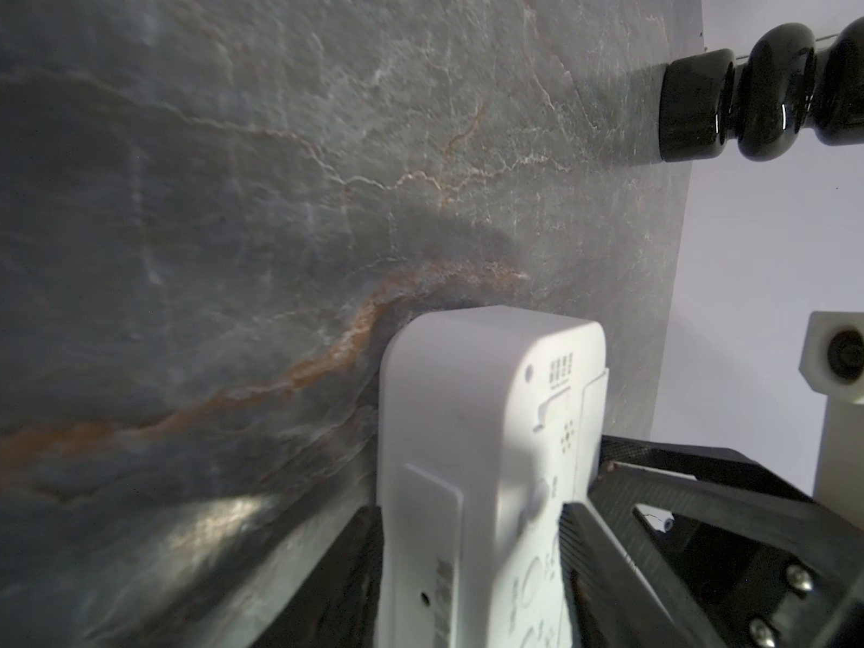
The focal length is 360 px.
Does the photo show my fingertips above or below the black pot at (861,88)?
below
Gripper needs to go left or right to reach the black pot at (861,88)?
right
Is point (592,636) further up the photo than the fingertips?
no
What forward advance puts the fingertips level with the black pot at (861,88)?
approximately 262 mm
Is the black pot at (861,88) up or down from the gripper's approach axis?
up
